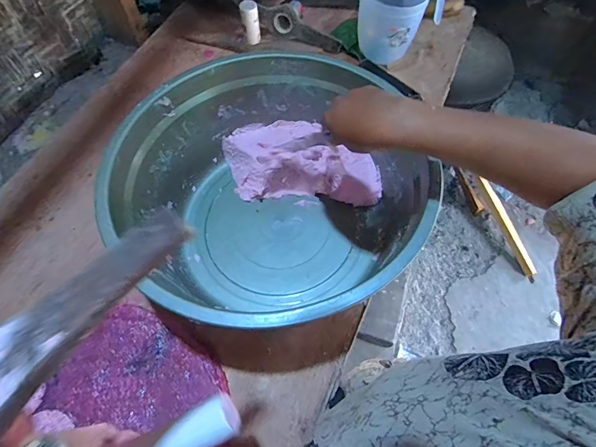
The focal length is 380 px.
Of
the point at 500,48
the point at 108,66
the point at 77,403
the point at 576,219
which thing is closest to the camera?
the point at 576,219

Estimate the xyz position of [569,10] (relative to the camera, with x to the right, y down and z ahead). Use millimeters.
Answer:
(1149, -901, 1522)

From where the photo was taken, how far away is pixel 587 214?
1.013 ft

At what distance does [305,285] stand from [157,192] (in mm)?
262

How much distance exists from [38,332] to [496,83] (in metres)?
1.79

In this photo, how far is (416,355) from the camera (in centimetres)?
139.0

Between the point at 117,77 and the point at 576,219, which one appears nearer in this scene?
the point at 576,219

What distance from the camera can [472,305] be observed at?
1486 mm

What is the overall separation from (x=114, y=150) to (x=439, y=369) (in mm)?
449

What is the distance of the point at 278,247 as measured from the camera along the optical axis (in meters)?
0.60

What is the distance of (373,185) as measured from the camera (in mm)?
613

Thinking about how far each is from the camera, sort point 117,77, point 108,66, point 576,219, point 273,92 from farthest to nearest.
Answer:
1. point 108,66
2. point 117,77
3. point 273,92
4. point 576,219

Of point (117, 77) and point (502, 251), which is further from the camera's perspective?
point (502, 251)

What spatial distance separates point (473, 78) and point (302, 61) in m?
1.28

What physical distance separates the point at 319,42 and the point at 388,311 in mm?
965

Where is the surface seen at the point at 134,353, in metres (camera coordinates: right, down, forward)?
(-0.223, 0.178, 0.528)

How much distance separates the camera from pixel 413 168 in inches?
19.84

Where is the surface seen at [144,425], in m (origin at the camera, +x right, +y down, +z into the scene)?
(-0.193, 0.256, 0.489)

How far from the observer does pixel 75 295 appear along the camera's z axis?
0.17 m

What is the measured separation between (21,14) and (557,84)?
2.21 meters

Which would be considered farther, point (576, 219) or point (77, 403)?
point (77, 403)

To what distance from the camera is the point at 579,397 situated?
0.22 meters

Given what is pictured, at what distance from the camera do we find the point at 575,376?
0.759 ft
